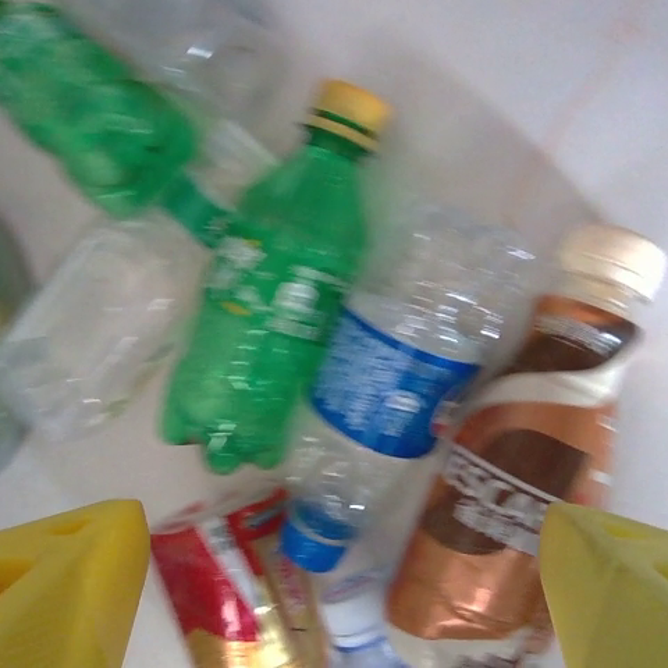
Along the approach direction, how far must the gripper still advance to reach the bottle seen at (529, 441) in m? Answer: 0.073 meters
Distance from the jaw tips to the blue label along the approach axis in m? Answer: 0.091 meters
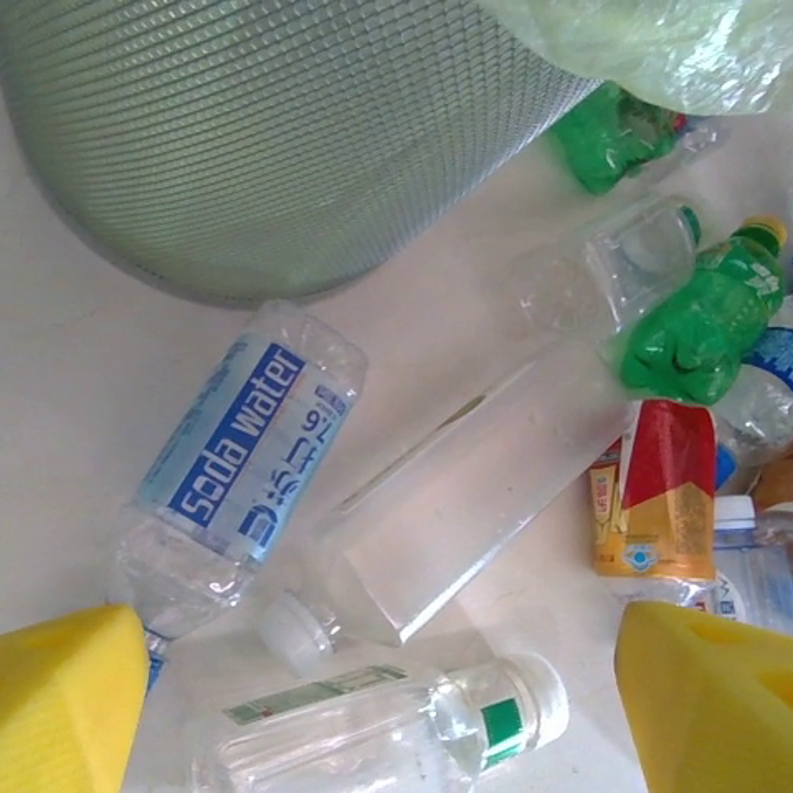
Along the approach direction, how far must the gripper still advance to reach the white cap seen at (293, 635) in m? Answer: 0.119 meters
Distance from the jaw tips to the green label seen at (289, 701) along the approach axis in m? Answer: 0.107 meters
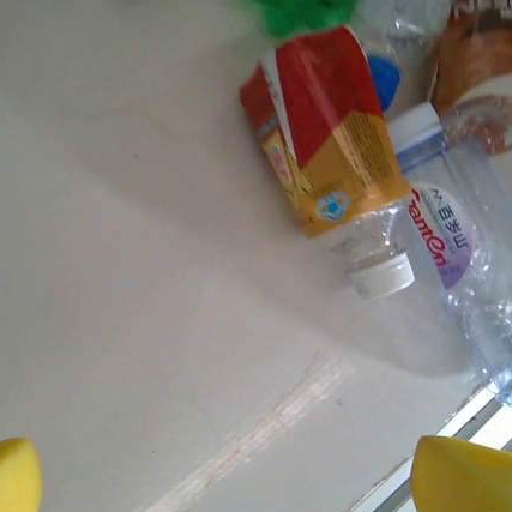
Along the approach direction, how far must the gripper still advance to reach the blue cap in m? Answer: 0.211 meters
